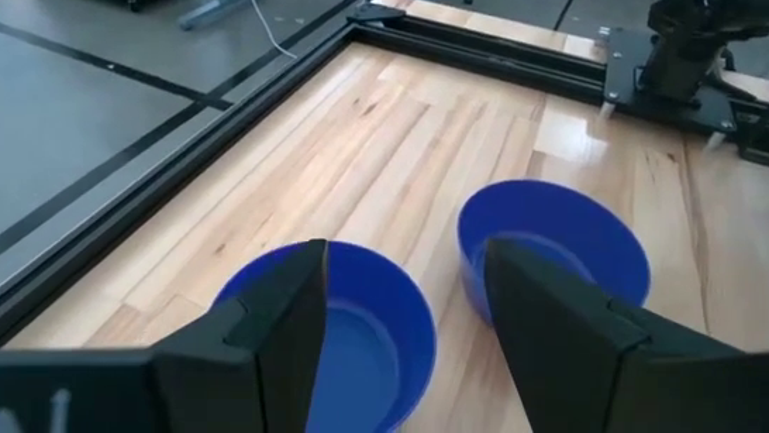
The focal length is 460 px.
gripper-frame in-plane gripper move to the blue bowl seen at 379,349 = 0.4 cm left and 13.3 cm down
fingertips to the blue bowl seen at 379,349 along approach axis = 12.9 cm
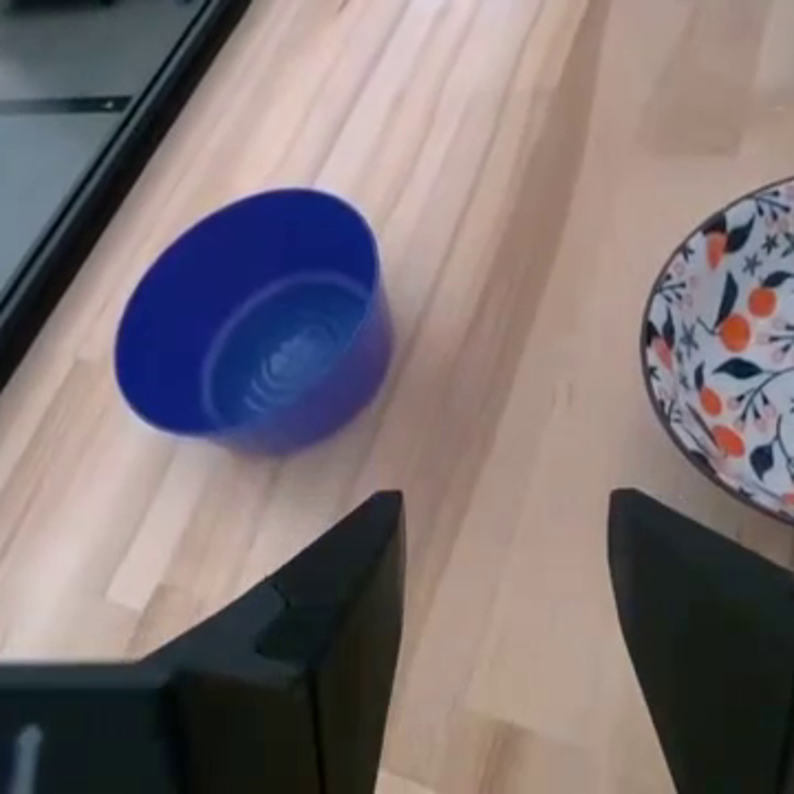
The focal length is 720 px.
fingertips to the blue bowl seen at 252,353 along approach axis = 22.4 cm
